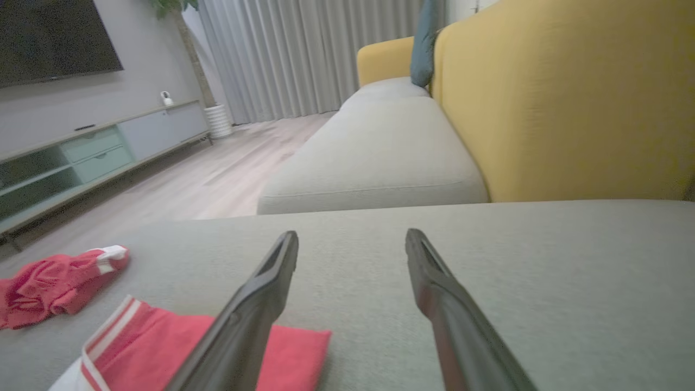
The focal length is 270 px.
**Question:** depth of the garment located at [162, 342]
(Unit: cm) No need to be exact. Tell me briefly.
**Answer:** Looks like 22 cm.

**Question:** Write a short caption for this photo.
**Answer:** Gripper over a sofa with red fabric items

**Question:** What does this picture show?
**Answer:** Two dark gripper fingers reach over a grey and yellow sofa with red and white cloth items on it, in a living room with a TV, a low cabinet, a plant and grey curtains.

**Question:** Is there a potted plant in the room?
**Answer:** Yes, in the far corner.

